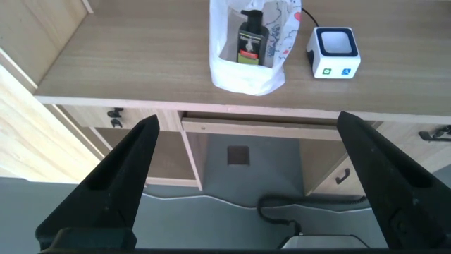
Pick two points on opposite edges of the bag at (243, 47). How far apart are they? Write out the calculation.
Actual size ~ 17.3 cm
Edges: (209, 47), (292, 47)
Size in the image = 292 - 209 = 83 px
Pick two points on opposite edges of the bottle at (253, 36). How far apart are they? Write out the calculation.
Actual size ~ 6.3 cm
Edges: (238, 35), (267, 38)
Size in the image = sqrt((267 - 238)**2 + (38 - 35)**2) = 29 px
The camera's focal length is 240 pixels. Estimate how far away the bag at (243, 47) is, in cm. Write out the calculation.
Depth = focal length * actual size / size in the image = 240 * 17.3 / 83 = 50.0 cm
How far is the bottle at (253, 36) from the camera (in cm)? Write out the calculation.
Depth = focal length * actual size / size in the image = 240 * 6.3 / 29 = 52.1 cm
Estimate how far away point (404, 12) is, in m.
0.73
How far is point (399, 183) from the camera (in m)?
0.08
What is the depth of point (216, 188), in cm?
115.9
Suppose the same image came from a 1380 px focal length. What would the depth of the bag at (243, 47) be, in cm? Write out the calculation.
Depth = focal length * actual size / size in the image = 1380 * 17.3 / 83 = 287.6 cm
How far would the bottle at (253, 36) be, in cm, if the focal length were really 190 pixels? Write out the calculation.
Depth = focal length * actual size / size in the image = 190 * 6.3 / 29 = 41.3 cm
